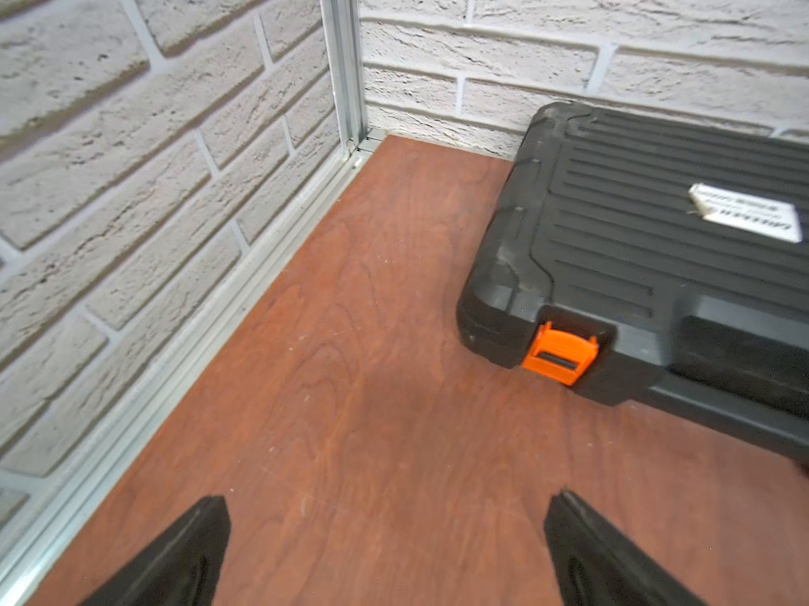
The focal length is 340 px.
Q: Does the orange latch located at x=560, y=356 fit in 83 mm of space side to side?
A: Yes
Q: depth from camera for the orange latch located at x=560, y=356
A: ~21.5 cm
